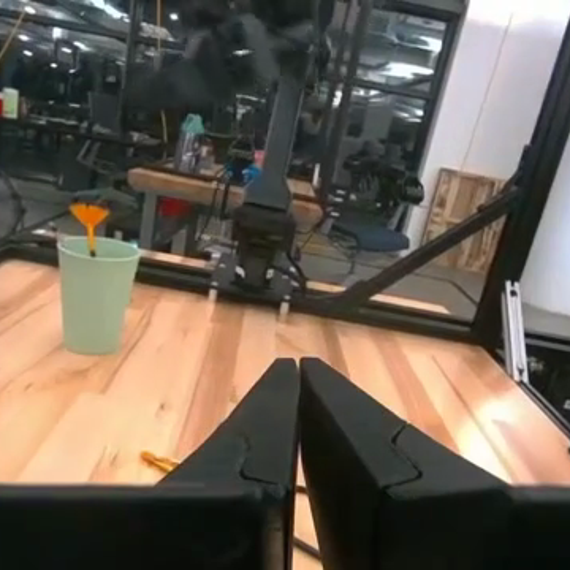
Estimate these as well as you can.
**With the wrist camera held in place, toward which side should the green cup be moved to centre it horizontally in the image?**
Right.

**Does the green cup have a width smaller than 3.7cm? Reply YES or NO.**
NO.

